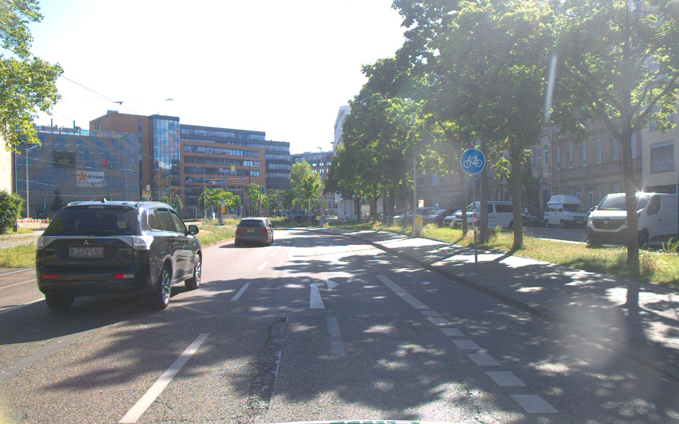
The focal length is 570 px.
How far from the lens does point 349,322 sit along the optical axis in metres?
8.34

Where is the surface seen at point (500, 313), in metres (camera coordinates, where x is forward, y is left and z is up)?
(9.11, -2.48, -1.60)

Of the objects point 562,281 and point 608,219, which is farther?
point 608,219

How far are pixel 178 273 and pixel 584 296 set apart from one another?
711cm

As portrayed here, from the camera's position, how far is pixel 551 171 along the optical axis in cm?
5406

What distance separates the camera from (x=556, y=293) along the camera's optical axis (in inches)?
412

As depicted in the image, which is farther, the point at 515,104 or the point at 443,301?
the point at 515,104

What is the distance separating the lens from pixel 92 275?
775 cm

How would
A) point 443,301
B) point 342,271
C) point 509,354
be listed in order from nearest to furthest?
1. point 509,354
2. point 443,301
3. point 342,271

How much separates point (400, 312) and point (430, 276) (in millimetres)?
6133

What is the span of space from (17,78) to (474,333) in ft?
87.8

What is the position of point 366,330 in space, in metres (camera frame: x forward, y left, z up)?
(7.67, -0.29, -1.57)

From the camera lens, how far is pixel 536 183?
5673 cm

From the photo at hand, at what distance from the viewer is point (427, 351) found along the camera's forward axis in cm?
658

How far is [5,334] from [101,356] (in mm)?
2149

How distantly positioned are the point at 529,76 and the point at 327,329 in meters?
10.5

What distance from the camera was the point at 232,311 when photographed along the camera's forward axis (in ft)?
30.2

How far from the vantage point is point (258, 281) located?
1372cm

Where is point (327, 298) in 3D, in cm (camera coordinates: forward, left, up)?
(1097, 34, -164)

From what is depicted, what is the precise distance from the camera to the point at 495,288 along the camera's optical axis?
11.5m

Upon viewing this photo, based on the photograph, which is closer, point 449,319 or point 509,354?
point 509,354

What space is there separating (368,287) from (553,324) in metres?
5.06

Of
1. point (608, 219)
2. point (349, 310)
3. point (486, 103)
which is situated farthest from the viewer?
point (486, 103)
